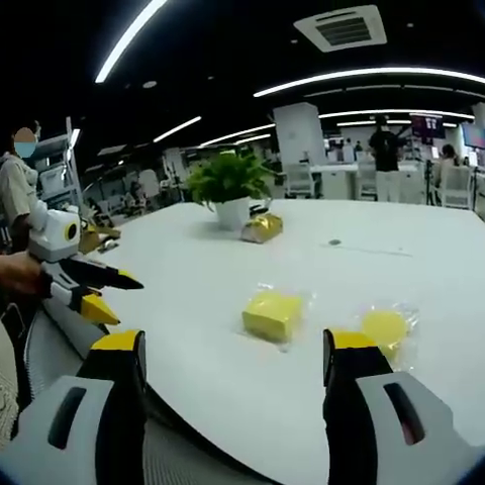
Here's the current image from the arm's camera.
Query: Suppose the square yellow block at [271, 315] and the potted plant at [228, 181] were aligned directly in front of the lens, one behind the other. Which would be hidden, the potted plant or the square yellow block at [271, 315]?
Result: the potted plant
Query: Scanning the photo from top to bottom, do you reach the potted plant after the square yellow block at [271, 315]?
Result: no
